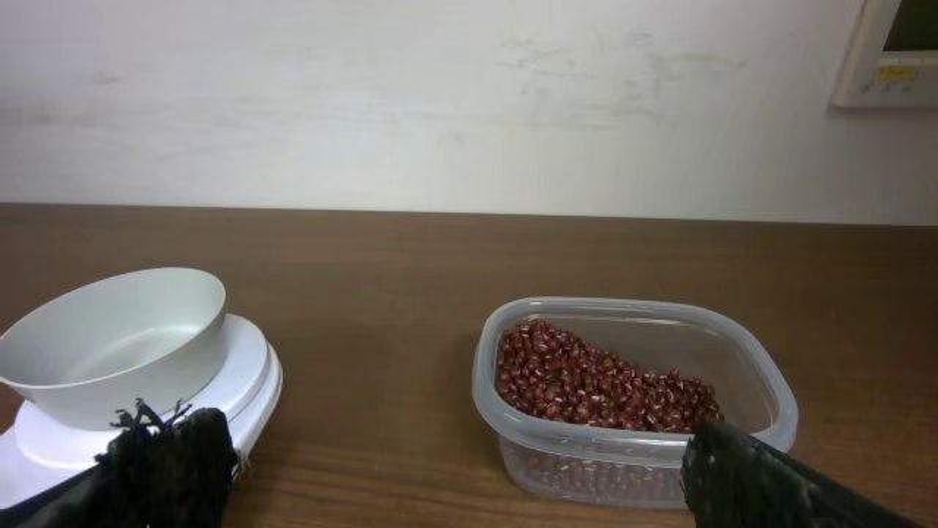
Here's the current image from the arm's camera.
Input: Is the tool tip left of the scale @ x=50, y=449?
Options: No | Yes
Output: No
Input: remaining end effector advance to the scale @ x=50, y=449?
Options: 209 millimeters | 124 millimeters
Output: 124 millimeters
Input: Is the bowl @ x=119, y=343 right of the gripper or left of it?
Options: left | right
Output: left
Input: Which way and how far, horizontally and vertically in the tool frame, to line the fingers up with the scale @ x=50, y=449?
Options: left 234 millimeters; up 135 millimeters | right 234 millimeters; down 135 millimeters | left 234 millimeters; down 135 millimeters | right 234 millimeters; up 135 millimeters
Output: left 234 millimeters; down 135 millimeters
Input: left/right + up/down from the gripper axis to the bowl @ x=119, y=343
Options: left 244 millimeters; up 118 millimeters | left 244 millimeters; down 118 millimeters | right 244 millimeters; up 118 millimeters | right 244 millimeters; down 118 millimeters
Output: left 244 millimeters; down 118 millimeters
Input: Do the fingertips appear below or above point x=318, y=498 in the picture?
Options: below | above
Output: above
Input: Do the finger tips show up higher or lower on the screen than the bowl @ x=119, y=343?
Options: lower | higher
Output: lower
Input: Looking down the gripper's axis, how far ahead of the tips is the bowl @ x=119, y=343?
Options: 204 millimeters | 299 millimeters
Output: 204 millimeters
